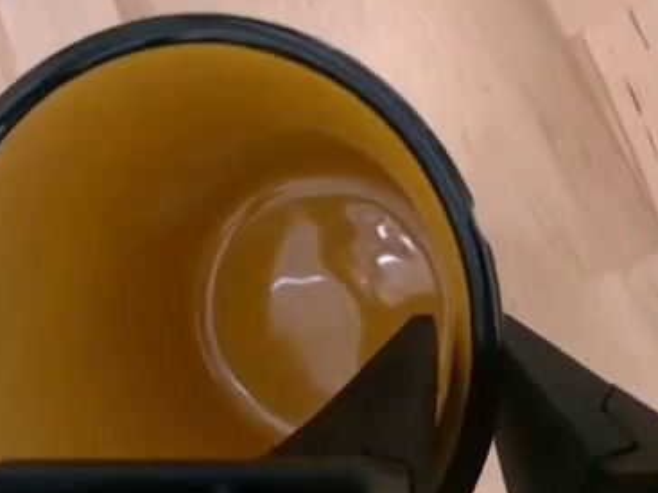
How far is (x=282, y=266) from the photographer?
0.158m

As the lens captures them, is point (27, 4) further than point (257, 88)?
Yes

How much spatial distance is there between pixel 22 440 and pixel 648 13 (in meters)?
0.194

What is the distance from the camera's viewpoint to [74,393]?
0.132m

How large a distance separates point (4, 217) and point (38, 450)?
46 millimetres

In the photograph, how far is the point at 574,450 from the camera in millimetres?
62

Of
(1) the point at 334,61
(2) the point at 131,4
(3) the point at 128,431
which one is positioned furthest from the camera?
(2) the point at 131,4

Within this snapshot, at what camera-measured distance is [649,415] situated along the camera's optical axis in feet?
0.210

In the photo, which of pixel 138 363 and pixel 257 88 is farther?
pixel 138 363

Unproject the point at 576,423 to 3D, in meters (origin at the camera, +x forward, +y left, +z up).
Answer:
(0.063, -0.028, -0.020)

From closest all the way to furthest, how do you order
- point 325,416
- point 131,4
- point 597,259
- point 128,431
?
1. point 325,416
2. point 128,431
3. point 597,259
4. point 131,4

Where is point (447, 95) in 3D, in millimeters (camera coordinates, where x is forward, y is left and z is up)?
(182, -38, 48)

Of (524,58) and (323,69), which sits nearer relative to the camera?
(323,69)

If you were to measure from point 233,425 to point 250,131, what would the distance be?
0.074 m

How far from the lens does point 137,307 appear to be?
0.485ft

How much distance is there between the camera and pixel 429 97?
18.4 centimetres

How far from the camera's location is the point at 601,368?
16.5 cm

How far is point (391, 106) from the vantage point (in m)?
0.091

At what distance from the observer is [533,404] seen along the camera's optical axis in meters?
0.075

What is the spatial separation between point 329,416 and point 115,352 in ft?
0.290

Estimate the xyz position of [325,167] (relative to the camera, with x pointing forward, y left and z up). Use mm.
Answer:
(143, 0, 19)

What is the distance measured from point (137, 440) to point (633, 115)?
15.9 cm
